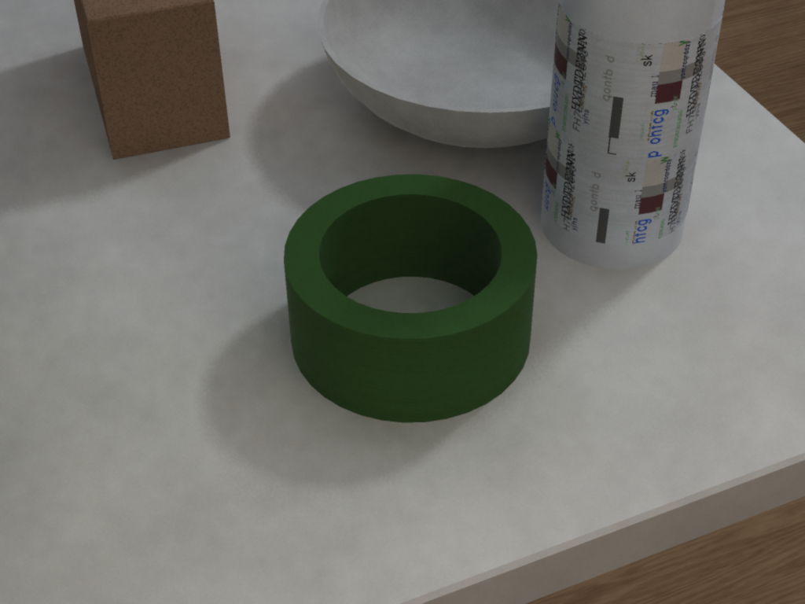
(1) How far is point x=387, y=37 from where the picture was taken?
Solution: 72.5 cm.
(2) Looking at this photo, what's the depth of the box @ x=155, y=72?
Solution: 64.4 cm.
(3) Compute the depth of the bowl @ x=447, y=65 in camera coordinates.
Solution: 72.6 cm.
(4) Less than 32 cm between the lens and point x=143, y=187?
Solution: No.
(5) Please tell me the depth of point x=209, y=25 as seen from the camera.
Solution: 63.6 cm.
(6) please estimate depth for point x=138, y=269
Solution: 60.7 cm.
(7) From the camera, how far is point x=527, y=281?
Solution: 52.7 cm.
